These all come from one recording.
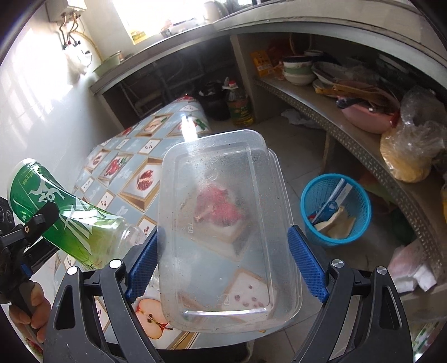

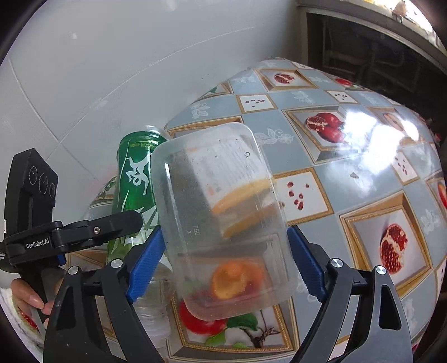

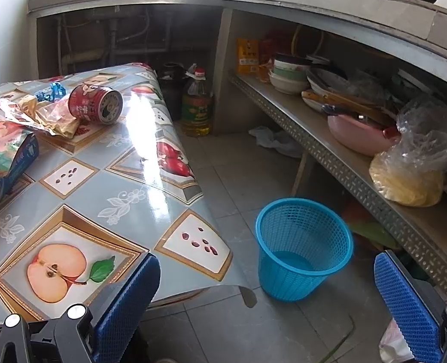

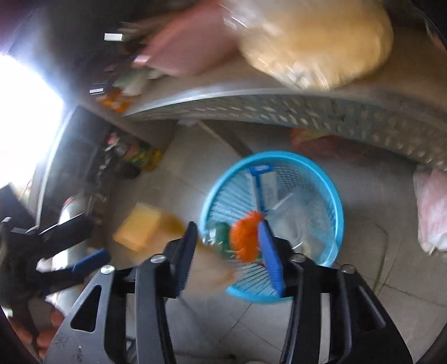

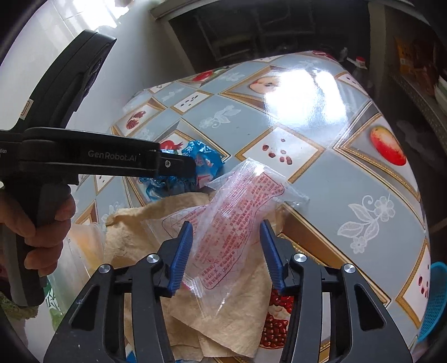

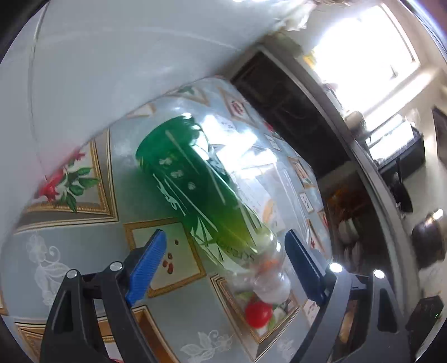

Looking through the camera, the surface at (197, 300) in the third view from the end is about 51.2 centimetres away.
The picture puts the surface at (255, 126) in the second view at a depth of 26.2 centimetres.
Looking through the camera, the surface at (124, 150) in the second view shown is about 16.6 centimetres away.
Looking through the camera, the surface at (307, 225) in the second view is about 16.3 centimetres away.
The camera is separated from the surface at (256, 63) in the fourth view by 14.6 centimetres.
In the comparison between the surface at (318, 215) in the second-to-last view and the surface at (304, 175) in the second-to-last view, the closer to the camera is the surface at (318, 215) in the second-to-last view.
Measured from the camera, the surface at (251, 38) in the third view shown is 109.0 centimetres away.
